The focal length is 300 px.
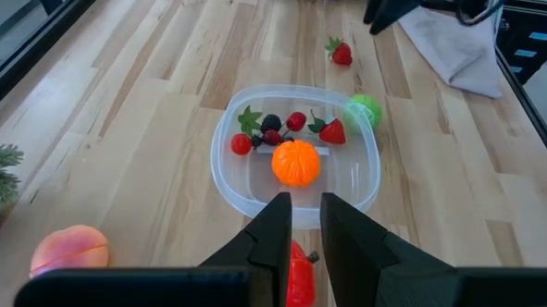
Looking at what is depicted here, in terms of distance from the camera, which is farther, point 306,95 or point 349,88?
point 349,88

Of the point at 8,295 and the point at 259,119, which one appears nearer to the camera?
the point at 8,295

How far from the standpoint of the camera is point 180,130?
36.9cm

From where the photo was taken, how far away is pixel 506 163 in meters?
0.38

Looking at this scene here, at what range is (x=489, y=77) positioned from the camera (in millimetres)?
473

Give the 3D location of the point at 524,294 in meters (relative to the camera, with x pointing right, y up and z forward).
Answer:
(0.031, -0.017, 0.035)

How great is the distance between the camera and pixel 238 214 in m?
0.31

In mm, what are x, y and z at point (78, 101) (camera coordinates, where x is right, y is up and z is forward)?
(-246, 66, 385)

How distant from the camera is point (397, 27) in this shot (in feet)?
1.84

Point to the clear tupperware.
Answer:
(233,176)

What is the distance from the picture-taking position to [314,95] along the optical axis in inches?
15.84

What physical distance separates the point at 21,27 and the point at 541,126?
2558mm

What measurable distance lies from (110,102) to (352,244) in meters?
0.40

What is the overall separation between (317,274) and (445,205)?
172 mm

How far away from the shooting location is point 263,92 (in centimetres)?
41.5

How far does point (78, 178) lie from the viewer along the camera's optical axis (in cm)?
32.0

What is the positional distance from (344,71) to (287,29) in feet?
0.46

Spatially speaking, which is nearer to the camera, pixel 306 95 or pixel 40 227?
pixel 40 227
